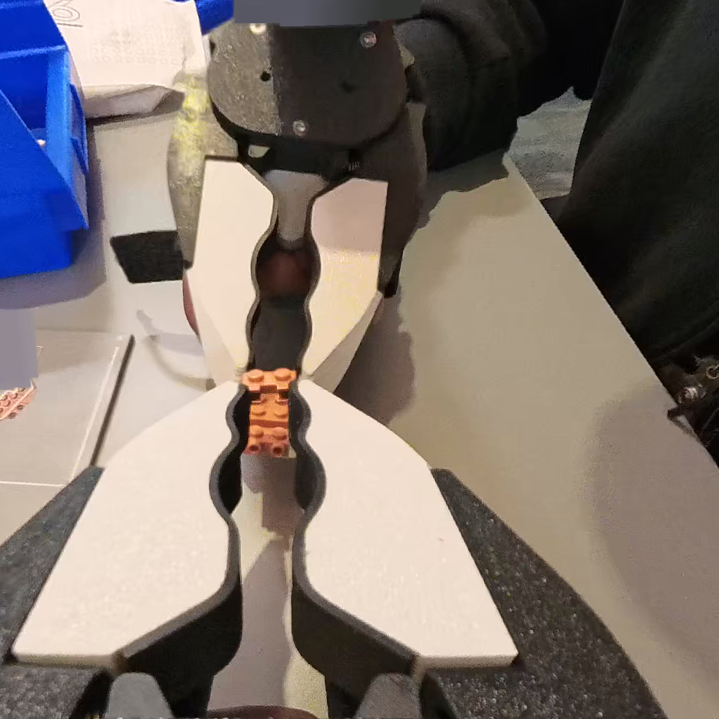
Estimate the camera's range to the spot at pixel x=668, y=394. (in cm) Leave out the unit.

27.2

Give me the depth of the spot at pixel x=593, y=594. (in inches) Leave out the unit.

7.6

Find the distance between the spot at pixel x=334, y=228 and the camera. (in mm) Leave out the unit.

187

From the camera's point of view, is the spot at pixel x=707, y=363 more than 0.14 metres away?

Yes.

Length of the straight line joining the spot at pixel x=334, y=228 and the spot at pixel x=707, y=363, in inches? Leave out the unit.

7.2

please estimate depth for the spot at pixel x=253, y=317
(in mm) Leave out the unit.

175

